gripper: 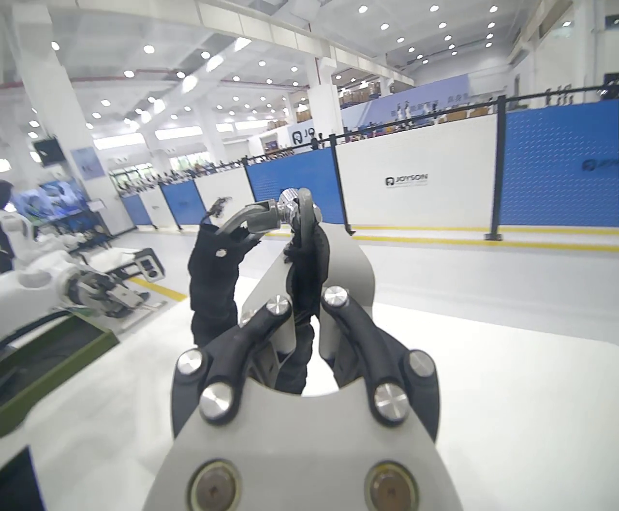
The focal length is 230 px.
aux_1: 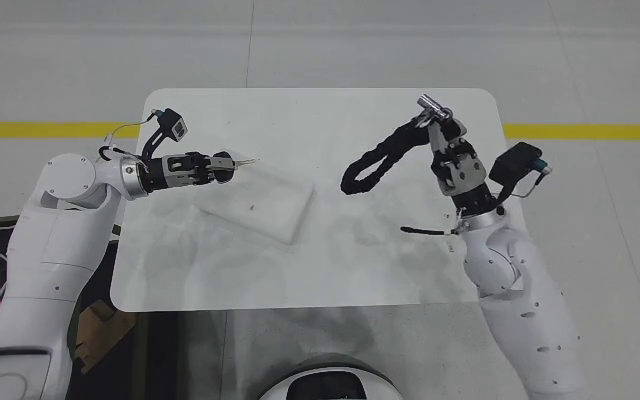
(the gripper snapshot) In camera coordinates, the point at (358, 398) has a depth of 0.2 feet.
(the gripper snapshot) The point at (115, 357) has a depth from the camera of 1.8 feet.
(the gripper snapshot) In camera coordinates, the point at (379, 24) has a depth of 15.2 feet.
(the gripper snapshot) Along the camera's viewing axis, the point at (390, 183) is 8.1 feet out.
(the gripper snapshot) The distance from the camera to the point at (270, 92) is 18.2 feet.
